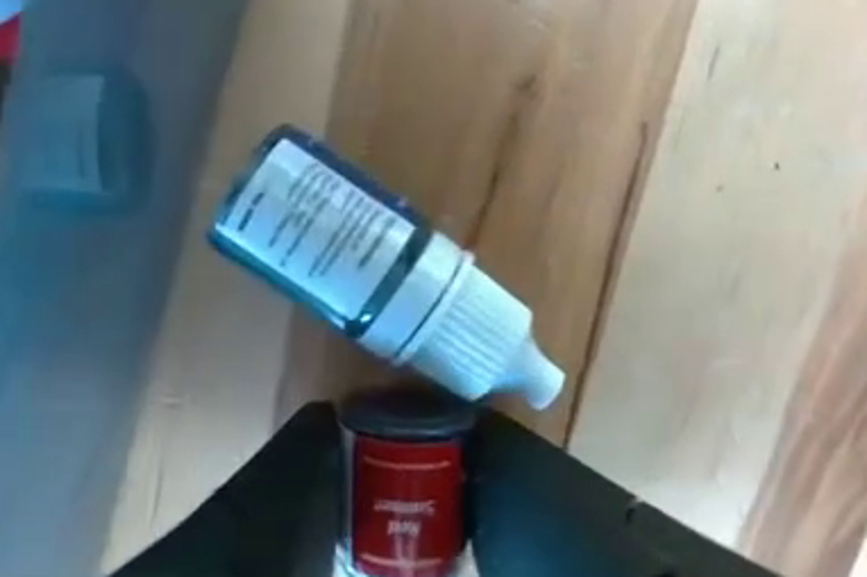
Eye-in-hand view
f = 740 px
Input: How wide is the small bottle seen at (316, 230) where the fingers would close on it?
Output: 0.014 m
